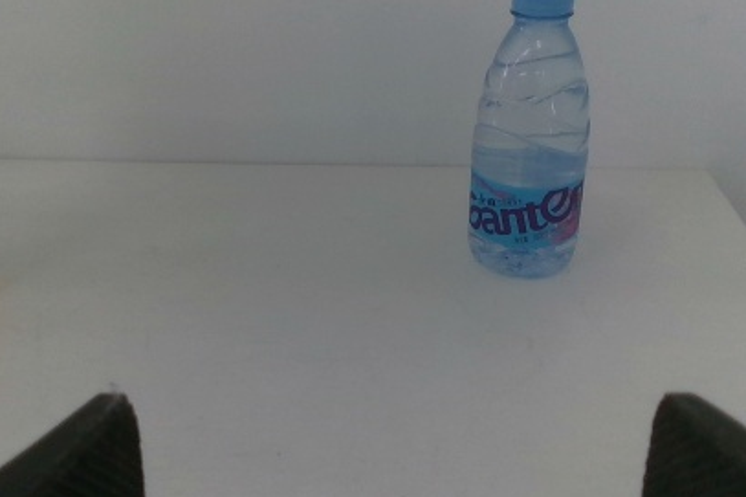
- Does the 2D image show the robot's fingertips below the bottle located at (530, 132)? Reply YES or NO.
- YES.
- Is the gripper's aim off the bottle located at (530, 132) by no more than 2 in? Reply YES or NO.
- NO
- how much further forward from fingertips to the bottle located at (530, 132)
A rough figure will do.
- Approximately 33 cm.
